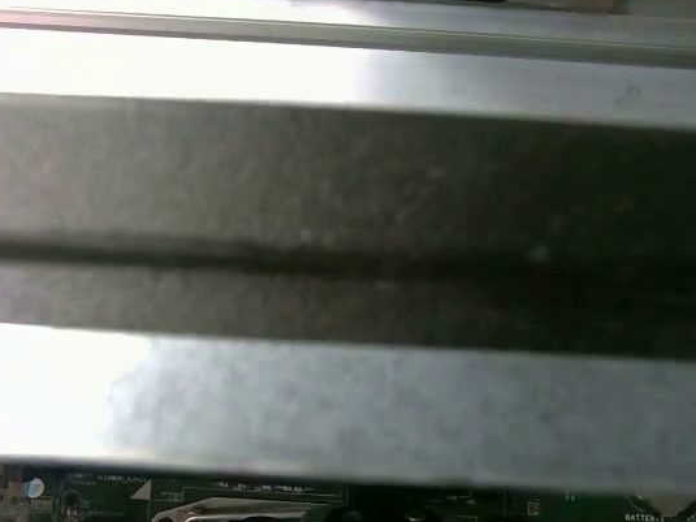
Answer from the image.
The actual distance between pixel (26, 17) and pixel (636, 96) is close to 0.258 m.
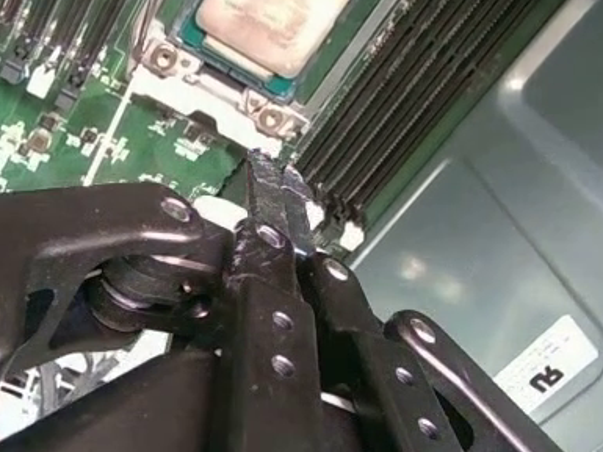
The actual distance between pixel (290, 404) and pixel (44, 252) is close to 0.039 m.
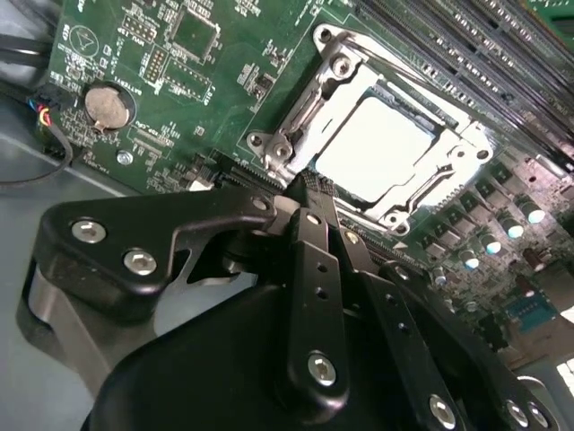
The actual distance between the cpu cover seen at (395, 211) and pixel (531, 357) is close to 0.134 m.
